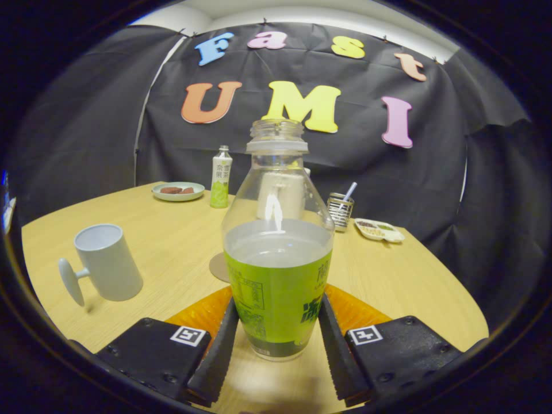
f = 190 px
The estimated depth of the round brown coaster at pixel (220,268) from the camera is 29.5 centimetres.
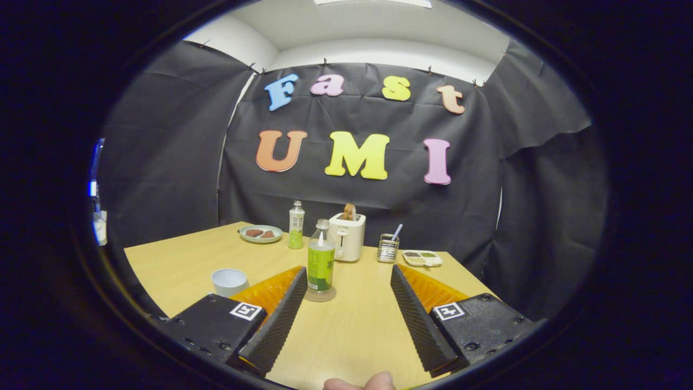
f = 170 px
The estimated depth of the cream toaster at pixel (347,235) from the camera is 58.2 centimetres.
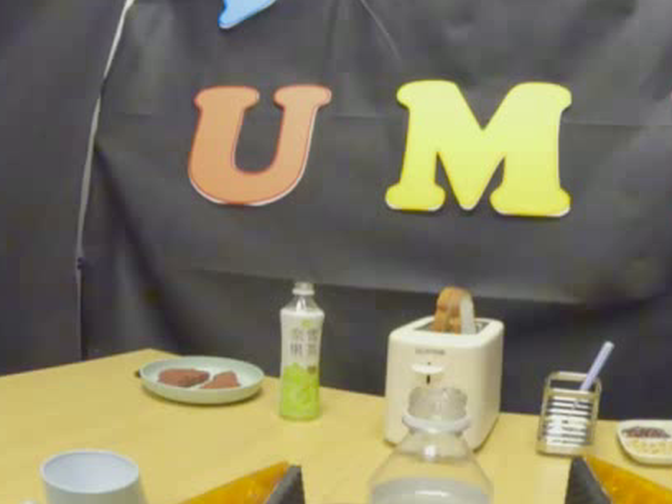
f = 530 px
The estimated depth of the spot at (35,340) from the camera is 112.3 centimetres.
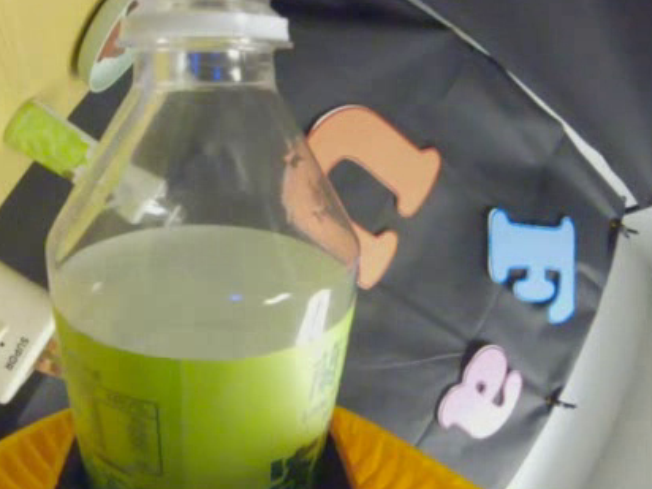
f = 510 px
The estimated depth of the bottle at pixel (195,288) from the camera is 7.8 centimetres.
